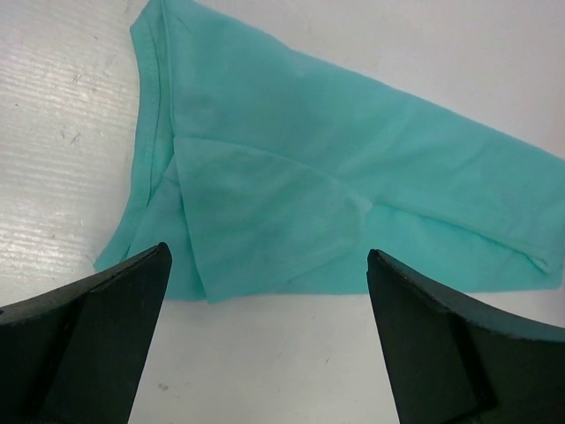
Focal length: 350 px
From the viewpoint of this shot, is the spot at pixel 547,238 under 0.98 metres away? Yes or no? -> yes
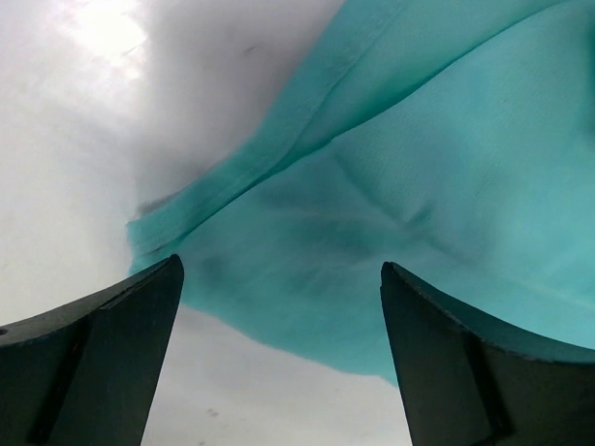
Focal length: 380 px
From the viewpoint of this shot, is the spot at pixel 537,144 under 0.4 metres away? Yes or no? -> yes
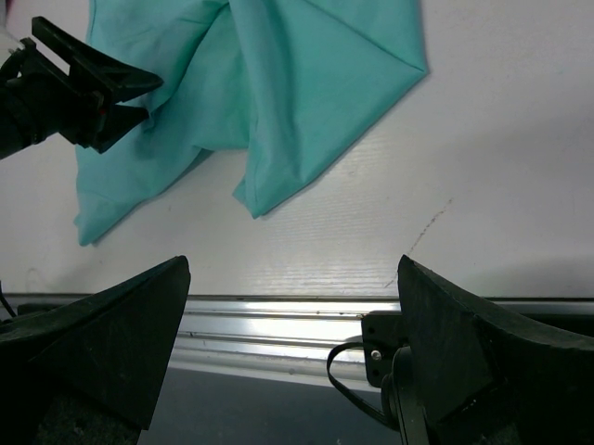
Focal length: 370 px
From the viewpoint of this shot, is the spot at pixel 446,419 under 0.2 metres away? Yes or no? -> yes
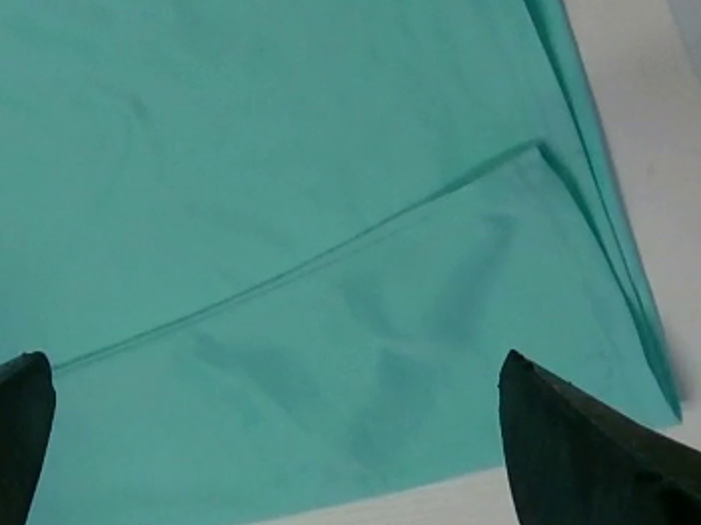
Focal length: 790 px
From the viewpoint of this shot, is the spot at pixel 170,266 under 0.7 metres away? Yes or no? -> yes
